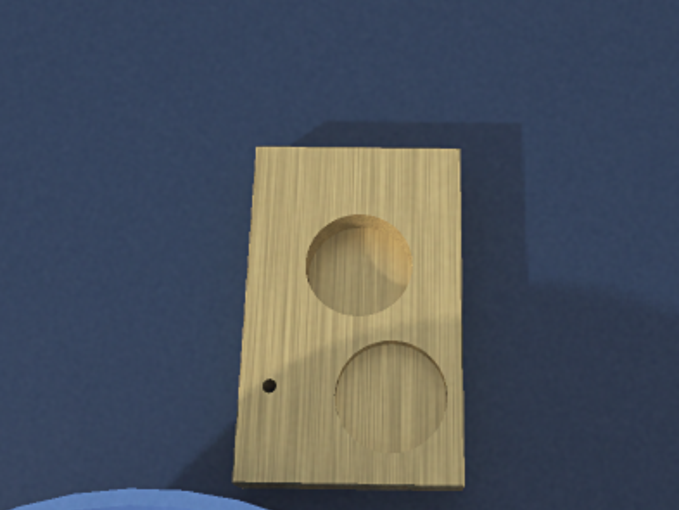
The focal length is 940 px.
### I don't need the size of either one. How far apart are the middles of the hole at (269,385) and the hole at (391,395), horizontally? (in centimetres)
3.9

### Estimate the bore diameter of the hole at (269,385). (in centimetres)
0.5

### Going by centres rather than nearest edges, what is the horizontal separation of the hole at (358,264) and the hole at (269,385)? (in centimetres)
4.9

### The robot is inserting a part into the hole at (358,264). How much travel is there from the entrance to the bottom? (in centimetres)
1.3

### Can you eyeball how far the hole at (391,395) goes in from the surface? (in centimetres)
0.5

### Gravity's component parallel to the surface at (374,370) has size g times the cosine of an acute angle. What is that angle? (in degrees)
90

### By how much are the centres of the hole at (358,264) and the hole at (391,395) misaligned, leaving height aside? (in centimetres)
4.5

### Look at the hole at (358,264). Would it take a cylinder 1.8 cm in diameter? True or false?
true

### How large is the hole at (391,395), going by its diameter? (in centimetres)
3.6

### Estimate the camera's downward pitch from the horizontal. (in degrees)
71

